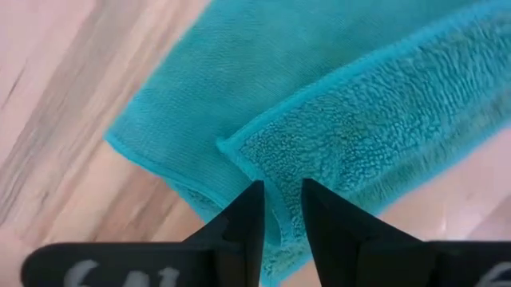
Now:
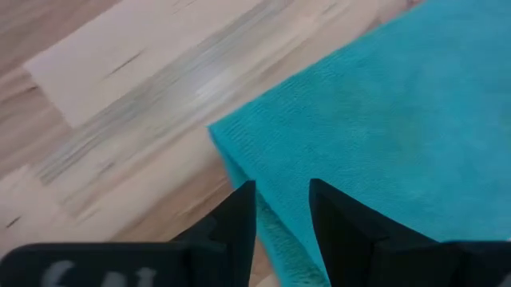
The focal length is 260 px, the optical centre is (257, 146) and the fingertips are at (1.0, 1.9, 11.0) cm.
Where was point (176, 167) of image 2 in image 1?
[105, 179]
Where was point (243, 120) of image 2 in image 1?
[132, 117]
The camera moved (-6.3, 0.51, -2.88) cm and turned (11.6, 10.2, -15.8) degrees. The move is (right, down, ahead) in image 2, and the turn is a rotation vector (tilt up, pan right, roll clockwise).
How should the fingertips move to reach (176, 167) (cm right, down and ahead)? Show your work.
Same point in image 1: (105, 179)
Lens distortion: small
Corrected for the turn = (105, 179) rotated by (-11.6, -10.2, 15.8) degrees = (17, 184)
Shift in x = 17 − 176 = -159 px
Pixels from centre = 17 − 257 = -240 px
Depth = (focal length × move right − pixels from centre × move ahead) ÷ shift = (260 × (-6.3) − (-240) × (-2.88)) ÷ (-159) = (-1638 − 691.2) ÷ (-159) = -2329.2 ÷ (-159) = 14.6 cm
Right of the camera = (x − centre x) × depth ÷ focal length = (176 − 257) × 14.6 ÷ 260 = -4.5 cm
Down from the camera = (y − centre y) × depth ÷ focal length = (167 − 146) × 14.6 ÷ 260 = 1.2 cm
Offset = (right, down, depth) − fingertips = (-4.5, 1.2, 14.6) − (1.0, 1.9, 11.0) = (-5.5, -0.7, 3.6) cm
Would closing now pinch that exact spot? no
